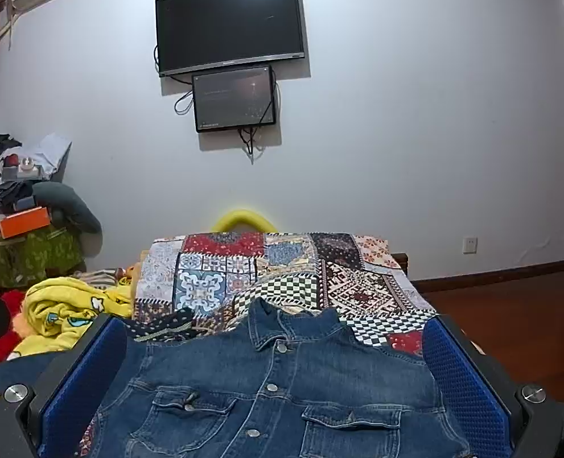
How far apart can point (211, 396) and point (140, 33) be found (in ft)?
5.943

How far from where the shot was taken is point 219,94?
61.66 inches

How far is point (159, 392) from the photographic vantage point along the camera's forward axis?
0.488 metres

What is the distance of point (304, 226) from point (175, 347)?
1266mm

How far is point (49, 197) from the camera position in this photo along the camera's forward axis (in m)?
1.530

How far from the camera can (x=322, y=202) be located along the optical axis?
5.794 ft

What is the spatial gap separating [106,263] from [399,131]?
5.951 feet

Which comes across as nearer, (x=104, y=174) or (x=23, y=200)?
(x=23, y=200)

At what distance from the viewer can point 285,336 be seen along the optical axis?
598mm

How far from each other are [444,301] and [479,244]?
1.309 feet

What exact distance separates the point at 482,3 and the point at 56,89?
2504mm

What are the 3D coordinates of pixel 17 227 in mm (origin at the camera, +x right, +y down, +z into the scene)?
(-1287, 3, 1361)

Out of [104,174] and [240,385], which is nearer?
[240,385]

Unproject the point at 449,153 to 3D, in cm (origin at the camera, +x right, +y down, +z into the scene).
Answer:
(87.7, -38.5, 165.4)

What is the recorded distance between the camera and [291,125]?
65.59 inches

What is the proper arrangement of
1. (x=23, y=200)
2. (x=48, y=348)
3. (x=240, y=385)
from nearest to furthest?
(x=240, y=385)
(x=48, y=348)
(x=23, y=200)

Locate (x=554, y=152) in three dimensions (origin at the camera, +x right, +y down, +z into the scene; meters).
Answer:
(1.623, -0.441, 1.590)

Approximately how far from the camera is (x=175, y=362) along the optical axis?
1.850 ft

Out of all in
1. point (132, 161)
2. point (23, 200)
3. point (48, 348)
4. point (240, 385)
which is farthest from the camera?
point (132, 161)

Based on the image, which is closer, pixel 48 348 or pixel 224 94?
pixel 48 348

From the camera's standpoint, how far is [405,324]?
0.685m

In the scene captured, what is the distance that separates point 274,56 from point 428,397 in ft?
5.007

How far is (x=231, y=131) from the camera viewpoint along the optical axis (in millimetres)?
1691
